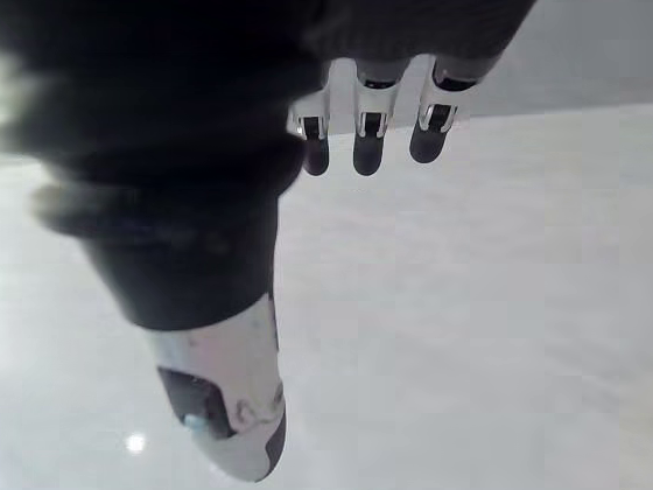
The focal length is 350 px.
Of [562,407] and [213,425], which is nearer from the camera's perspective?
[213,425]

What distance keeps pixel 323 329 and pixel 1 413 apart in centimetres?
21.1

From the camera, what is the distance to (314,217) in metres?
0.350

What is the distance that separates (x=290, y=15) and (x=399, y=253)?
0.252 meters

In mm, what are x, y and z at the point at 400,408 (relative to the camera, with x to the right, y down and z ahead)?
(39, 86, 181)

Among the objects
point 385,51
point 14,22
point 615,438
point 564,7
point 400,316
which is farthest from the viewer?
point 564,7

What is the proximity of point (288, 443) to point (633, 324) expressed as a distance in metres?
0.207

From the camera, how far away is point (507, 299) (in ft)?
0.769

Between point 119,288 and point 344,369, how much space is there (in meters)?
0.168

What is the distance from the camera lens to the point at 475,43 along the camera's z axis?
0.261 ft

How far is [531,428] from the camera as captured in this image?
16.5cm

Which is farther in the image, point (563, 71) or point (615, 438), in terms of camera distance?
point (563, 71)

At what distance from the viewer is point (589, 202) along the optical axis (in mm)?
314

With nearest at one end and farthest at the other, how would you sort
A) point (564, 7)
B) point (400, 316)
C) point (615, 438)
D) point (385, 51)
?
point (385, 51) < point (615, 438) < point (400, 316) < point (564, 7)

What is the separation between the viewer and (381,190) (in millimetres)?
378

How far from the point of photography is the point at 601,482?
0.471ft

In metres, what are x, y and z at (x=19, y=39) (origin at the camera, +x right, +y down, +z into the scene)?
(-0.035, -0.024, 0.039)

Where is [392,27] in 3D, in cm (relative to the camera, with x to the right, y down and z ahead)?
(1.2, -4.0, 6.7)

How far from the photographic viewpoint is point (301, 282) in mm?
274

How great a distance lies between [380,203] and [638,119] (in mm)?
362

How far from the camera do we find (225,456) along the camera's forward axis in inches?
3.28

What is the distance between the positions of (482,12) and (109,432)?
244 mm

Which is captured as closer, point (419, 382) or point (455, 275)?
point (419, 382)
